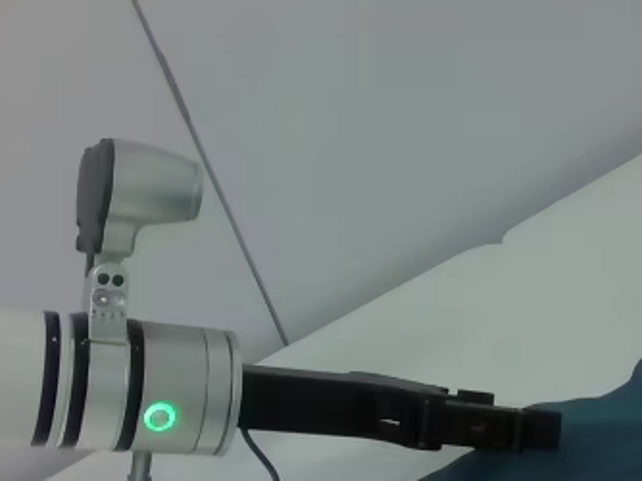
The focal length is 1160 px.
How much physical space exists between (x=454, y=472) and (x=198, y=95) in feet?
1.218

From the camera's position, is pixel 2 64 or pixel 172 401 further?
pixel 2 64

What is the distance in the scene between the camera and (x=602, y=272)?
2.532ft

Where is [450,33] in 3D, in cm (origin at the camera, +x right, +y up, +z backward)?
(10.0, 15.9, -91.0)

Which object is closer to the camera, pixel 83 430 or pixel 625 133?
pixel 83 430

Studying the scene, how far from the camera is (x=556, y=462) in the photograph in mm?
560

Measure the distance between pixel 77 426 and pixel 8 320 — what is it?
0.053 meters

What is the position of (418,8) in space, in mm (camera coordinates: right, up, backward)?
(74, 175, -898)

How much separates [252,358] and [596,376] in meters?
0.328

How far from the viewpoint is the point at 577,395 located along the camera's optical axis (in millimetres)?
628

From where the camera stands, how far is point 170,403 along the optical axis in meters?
0.506

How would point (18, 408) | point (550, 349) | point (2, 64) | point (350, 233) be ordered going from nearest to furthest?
point (18, 408) < point (550, 349) < point (2, 64) < point (350, 233)

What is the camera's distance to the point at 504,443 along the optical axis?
569 mm

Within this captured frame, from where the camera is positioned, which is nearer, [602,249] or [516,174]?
[602,249]

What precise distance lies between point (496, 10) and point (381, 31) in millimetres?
99

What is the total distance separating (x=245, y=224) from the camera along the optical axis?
2.877 feet

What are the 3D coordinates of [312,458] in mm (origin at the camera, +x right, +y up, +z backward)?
(-5, -130, -690)

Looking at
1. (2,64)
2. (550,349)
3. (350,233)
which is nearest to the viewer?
(550,349)

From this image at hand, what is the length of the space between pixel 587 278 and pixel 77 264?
356 mm

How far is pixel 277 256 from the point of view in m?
0.890

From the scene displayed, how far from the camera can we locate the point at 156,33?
83.1cm

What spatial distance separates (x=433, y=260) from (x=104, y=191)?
471mm

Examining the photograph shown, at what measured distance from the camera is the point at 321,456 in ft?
2.256
